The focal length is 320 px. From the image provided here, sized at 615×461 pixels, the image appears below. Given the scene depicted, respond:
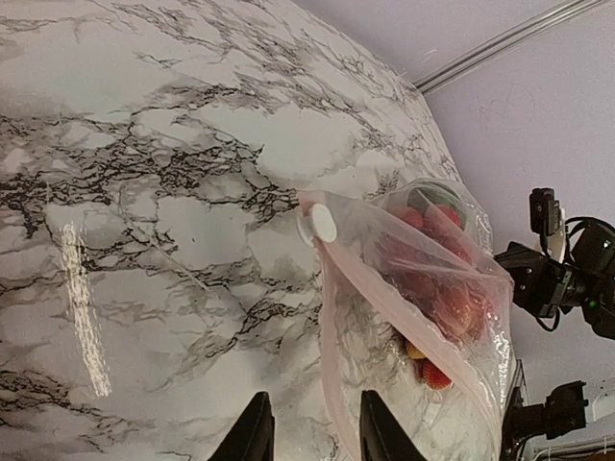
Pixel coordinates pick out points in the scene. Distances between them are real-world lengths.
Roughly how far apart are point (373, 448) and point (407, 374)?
221 mm

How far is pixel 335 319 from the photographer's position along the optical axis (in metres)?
0.22

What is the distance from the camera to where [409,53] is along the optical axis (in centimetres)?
61.0

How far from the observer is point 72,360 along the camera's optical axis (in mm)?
101

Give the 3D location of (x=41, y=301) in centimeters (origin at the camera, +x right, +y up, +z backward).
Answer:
(-11.2, -2.6, -9.9)

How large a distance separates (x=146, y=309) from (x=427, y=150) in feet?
1.77

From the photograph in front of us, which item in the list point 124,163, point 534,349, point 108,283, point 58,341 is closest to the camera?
point 58,341

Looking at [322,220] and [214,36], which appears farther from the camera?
[214,36]

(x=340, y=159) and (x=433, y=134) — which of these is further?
(x=433, y=134)

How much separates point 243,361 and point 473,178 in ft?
2.35

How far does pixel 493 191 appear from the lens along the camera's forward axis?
26.58 inches

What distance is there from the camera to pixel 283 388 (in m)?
0.17

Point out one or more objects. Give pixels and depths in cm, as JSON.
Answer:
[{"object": "white slider", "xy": [318, 223], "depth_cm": 12.2}]

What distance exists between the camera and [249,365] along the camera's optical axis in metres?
0.16

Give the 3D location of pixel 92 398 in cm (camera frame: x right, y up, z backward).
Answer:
(-9.1, -6.7, -10.1)

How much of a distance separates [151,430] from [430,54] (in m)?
0.79

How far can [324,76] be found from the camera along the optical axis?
34.9 cm

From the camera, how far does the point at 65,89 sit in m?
0.13
